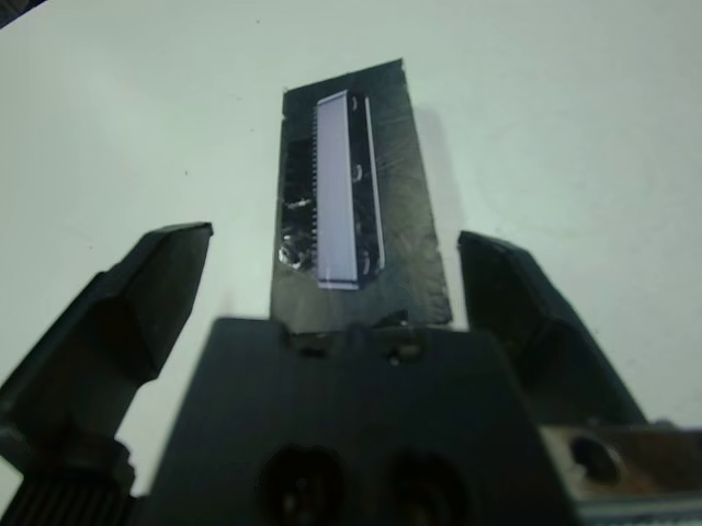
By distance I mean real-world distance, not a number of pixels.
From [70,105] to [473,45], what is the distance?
0.291 metres

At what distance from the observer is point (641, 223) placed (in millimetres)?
104

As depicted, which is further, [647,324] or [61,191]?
[61,191]

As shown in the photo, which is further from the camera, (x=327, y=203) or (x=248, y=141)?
(x=248, y=141)

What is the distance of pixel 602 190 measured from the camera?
0.367 feet

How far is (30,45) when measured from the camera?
0.348m

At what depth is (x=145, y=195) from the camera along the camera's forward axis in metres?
0.179

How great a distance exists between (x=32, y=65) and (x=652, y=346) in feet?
1.675

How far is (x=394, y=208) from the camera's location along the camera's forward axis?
0.333 ft

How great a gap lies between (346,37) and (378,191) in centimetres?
13.6

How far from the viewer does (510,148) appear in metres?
0.128

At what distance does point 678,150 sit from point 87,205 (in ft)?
0.914

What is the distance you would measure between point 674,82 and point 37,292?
1.010 feet

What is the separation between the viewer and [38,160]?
0.230 m

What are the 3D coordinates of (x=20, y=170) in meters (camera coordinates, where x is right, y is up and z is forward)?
(-0.228, 0.069, 0.232)

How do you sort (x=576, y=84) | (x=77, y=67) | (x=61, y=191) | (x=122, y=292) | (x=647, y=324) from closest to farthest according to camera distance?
(x=122, y=292), (x=647, y=324), (x=576, y=84), (x=61, y=191), (x=77, y=67)

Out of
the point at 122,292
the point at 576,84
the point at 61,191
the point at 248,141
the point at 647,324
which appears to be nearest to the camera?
the point at 122,292

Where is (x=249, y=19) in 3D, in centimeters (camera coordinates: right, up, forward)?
(-5.8, 17.4, 22.7)

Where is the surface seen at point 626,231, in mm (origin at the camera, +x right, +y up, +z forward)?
(97, 11, 105)

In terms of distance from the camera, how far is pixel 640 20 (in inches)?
5.36

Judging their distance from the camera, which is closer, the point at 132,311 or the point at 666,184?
the point at 132,311

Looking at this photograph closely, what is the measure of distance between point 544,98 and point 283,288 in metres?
0.133

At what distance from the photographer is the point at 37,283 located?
174 mm
